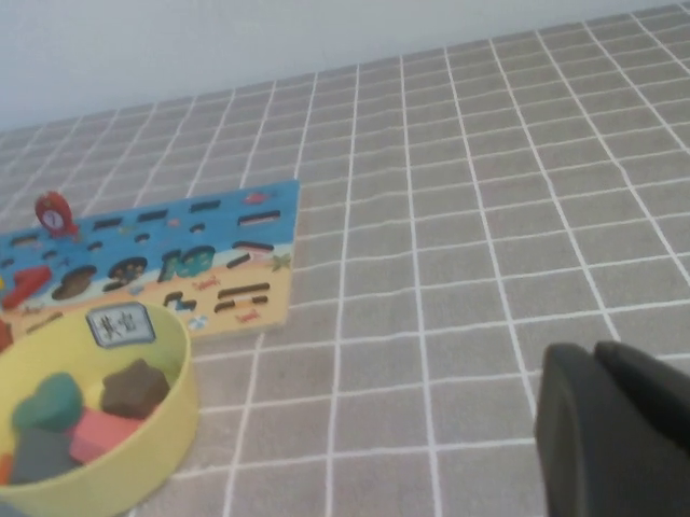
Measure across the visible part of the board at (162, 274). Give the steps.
True size ≈ 20.2 cm
Opposite edges: (23, 299), (292, 251)
Apparent size = √((292 - 23)² + (299 - 251)²) = 273 px
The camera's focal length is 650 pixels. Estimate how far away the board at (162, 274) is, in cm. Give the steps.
Depth = focal length × true size / apparent size = 650 × 20.2 / 273 = 48.1 cm
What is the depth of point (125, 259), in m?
0.49
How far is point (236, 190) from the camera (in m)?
0.56
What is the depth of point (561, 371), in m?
0.10
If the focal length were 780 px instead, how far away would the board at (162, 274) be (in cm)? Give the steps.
Depth = focal length × true size / apparent size = 780 × 20.2 / 273 = 57.7 cm
